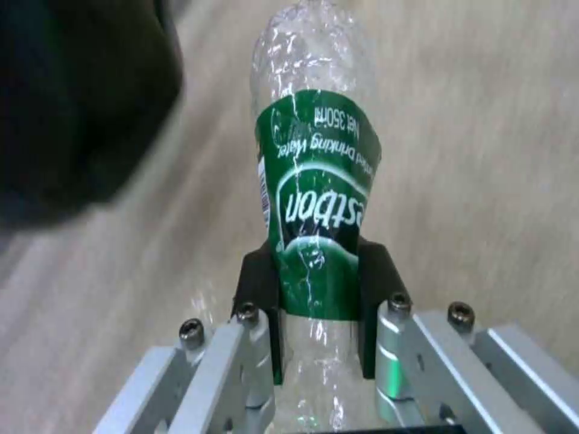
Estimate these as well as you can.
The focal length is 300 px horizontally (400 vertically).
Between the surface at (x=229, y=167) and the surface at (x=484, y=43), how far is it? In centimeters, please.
35.4cm
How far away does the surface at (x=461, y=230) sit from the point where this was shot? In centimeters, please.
29.3cm
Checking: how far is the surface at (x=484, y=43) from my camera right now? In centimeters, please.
35.6cm
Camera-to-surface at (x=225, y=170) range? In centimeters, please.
45.1cm
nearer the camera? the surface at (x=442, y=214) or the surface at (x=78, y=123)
The surface at (x=78, y=123)
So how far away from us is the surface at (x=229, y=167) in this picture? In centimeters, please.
45.0cm
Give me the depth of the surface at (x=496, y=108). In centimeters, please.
32.2cm
